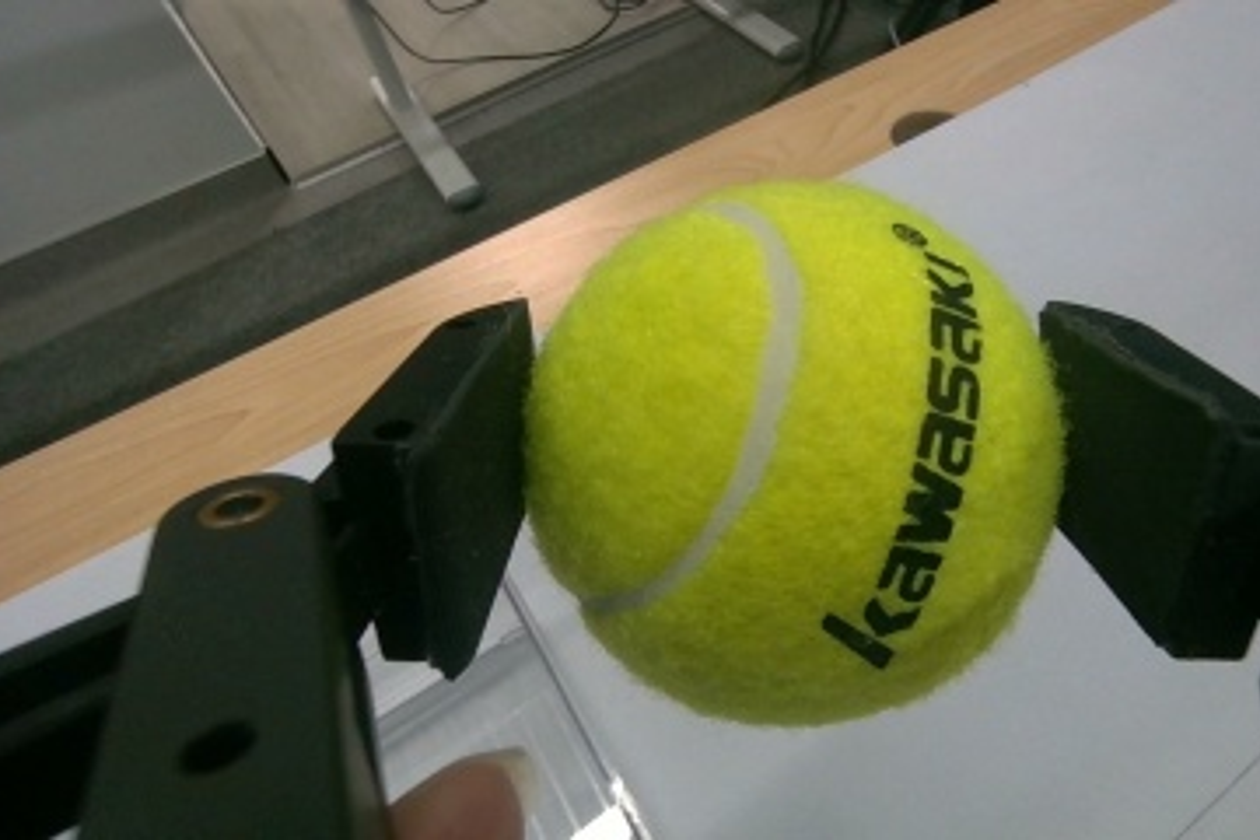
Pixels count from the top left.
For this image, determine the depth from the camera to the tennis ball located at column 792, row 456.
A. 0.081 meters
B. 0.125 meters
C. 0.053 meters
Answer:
A.
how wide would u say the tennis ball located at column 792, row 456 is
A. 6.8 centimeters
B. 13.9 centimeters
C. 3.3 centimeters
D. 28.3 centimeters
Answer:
A.
